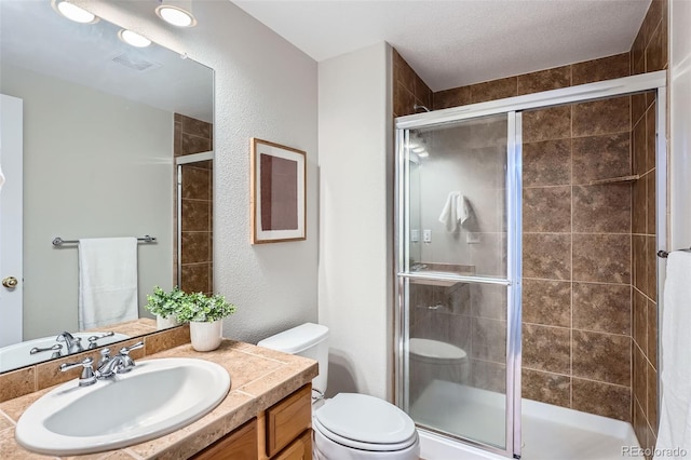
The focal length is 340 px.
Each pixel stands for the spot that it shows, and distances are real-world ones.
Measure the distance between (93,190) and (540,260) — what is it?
2.69 metres

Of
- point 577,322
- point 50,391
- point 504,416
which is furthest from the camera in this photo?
point 577,322

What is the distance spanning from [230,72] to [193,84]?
225mm

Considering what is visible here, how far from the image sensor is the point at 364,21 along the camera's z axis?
179cm

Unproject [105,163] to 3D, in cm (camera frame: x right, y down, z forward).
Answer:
(-88, -24, 122)

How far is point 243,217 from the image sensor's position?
5.63 feet

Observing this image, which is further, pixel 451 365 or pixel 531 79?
pixel 531 79

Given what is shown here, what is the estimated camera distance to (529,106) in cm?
174

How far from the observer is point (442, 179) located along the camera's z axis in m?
2.03

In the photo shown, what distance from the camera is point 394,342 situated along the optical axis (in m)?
2.09

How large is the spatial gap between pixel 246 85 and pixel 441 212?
130cm

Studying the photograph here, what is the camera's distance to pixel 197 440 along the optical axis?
32.4 inches

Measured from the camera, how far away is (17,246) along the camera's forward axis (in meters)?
1.03

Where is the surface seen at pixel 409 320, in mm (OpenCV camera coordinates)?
(407, 571, 2123)

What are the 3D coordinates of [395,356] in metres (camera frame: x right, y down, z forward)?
(0.31, 0.80, 2.10)

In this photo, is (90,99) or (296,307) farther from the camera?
(296,307)

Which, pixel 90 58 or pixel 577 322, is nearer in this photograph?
pixel 90 58

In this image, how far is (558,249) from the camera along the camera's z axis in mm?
2408

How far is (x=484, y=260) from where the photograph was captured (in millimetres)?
1882

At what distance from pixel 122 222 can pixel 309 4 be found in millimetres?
1335

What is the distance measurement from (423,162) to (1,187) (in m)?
1.88

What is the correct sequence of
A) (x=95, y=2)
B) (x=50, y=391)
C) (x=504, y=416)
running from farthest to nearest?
(x=504, y=416) → (x=95, y=2) → (x=50, y=391)

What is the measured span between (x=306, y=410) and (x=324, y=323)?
104cm
